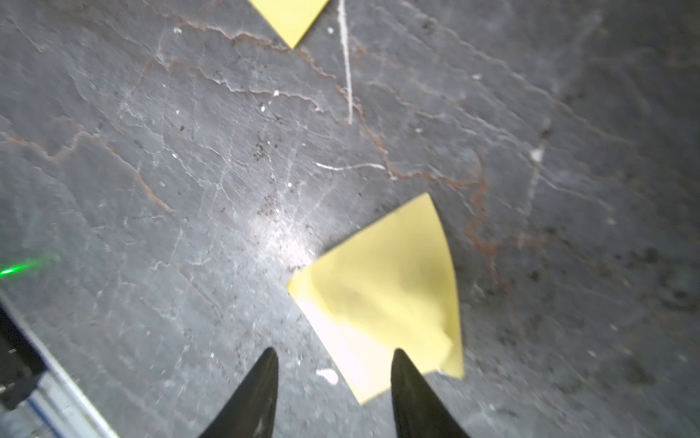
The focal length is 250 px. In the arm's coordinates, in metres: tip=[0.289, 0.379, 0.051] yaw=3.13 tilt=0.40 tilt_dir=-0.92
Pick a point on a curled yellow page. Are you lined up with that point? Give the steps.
Curled yellow page: pixel (375, 295)
Where the gripper would land: (353, 317)
Offset right in the image ≈ 0.011 m
Offset up in the image ≈ 0.013 m
Image right, in the arm's axes = (cos(yaw), sin(yaw)) = (cos(3.13), sin(3.13)) = (-1.000, 0.012)
Image up, in the arm's axes = (-sin(yaw), cos(yaw)) = (-0.012, -1.000)
Move = offset right * image right + offset up * image up = 0.011 * (-1.000, 0.012) + 0.013 * (-0.012, -1.000) = (-0.011, -0.013) m
New position = tip + move = (0.289, 0.379) + (-0.011, -0.013) = (0.278, 0.366) m
Length of the move = sqrt((-0.011)^2 + (-0.013)^2) = 0.017 m
Lined up (within 0.02 m)? 0.017 < 0.02, so yes
